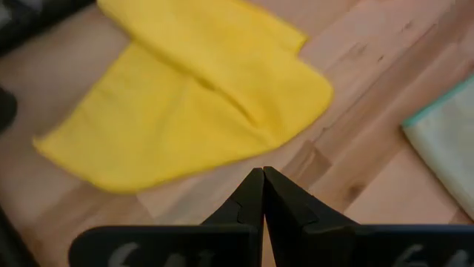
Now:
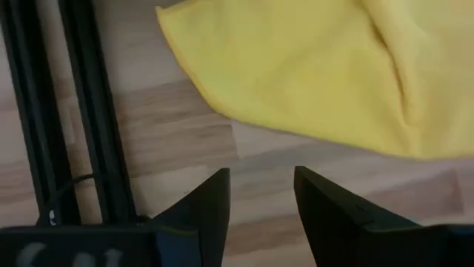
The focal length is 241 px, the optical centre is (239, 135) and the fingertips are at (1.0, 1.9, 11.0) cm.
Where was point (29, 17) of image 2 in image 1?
out of view
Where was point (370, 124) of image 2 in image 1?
[235, 140]
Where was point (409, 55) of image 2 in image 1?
[231, 87]
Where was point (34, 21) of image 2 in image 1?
out of view
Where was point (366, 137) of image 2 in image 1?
[237, 150]
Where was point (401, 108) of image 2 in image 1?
[247, 120]
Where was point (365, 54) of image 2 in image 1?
[203, 100]
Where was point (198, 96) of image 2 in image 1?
[96, 191]
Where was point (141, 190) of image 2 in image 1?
out of view
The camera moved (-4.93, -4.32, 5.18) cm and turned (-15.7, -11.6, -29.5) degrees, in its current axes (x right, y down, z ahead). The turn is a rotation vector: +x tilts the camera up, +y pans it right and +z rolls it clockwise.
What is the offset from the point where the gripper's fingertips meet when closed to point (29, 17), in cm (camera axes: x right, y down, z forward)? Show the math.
In image 1: out of view, so can't triangulate
Depth by eye ≈ 21.4 cm
Right of the camera ≈ -18.8 cm
Down from the camera ≈ -10.7 cm
Offset = (right, down, depth) − fingertips = (-18.8, -10.7, 21.4) − (1.0, 1.9, 11.0) = (-19.8, -12.6, 10.4) cm
Would the fingertips close on that exact spot? no
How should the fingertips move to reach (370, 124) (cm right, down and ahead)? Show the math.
In image 1: (235, 140)
Lens distortion: small
Corrected for the turn = (235, 140) rotated by (15.7, 11.6, 29.5) degrees = (298, 85)
Shift in x = 298 − 370 = -72 px
Pixels from centre = 298 − 239 = 59 px
Depth = (focal length × move right − pixels from centre × move ahead) ÷ shift = (241 × (-4.93) − 59 × 5.18) ÷ (-72) = (-1188.13 − 305.62) ÷ (-72) = -1493.75 ÷ (-72) = 20.7 cm
Right of the camera ≈ 11.4 cm
Down from the camera ≈ -1.0 cm
Offset = (right, down, depth) − fingertips = (11.4, -1.0, 20.7) − (1.0, 1.9, 11.0) = (10.4, -2.9, 9.7) cm
Would the fingertips close on that exact spot? no
